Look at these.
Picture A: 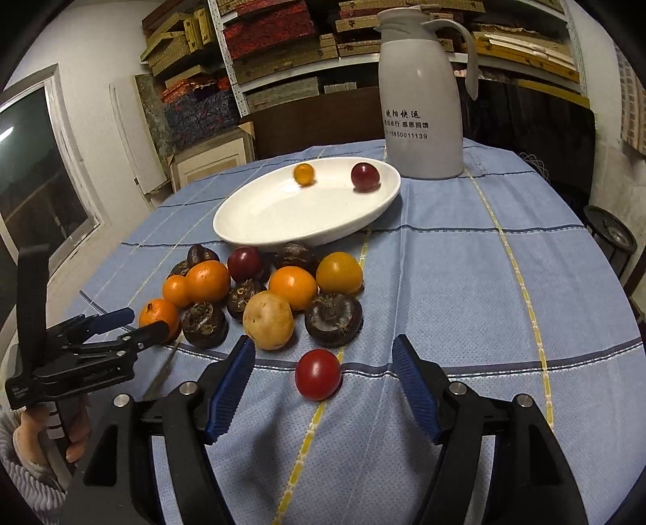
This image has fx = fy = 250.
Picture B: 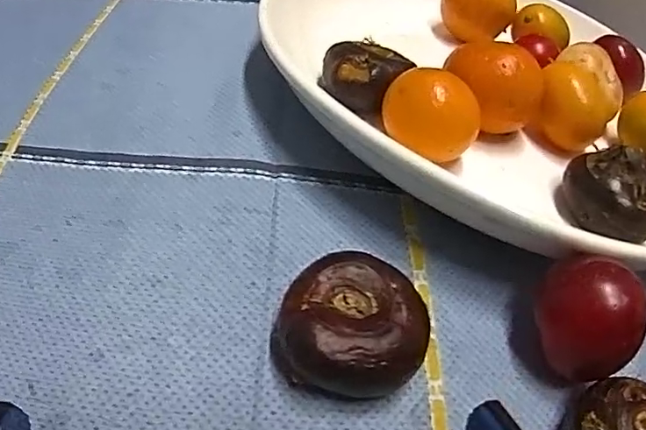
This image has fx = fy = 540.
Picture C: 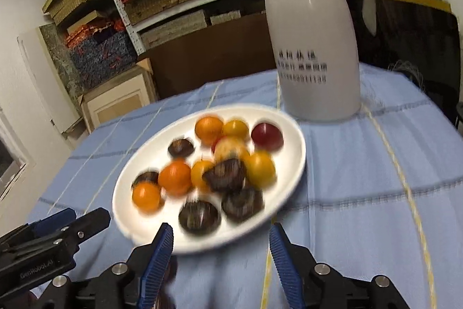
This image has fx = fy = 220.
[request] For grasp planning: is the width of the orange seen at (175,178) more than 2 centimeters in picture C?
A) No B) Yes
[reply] B) Yes
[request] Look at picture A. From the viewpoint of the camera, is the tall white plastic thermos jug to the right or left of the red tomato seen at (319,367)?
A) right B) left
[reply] A) right
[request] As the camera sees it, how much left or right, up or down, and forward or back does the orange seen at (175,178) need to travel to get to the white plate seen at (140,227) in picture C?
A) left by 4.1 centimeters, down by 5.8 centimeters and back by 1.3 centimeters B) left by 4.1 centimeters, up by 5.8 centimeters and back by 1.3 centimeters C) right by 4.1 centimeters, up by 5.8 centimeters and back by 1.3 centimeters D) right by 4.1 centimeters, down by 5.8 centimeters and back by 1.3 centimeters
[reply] A) left by 4.1 centimeters, down by 5.8 centimeters and back by 1.3 centimeters
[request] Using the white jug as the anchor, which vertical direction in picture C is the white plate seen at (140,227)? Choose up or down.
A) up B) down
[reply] B) down
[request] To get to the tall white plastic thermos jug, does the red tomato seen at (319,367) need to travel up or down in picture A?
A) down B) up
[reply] B) up
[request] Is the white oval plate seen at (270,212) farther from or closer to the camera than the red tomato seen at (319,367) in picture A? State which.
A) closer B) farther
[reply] B) farther
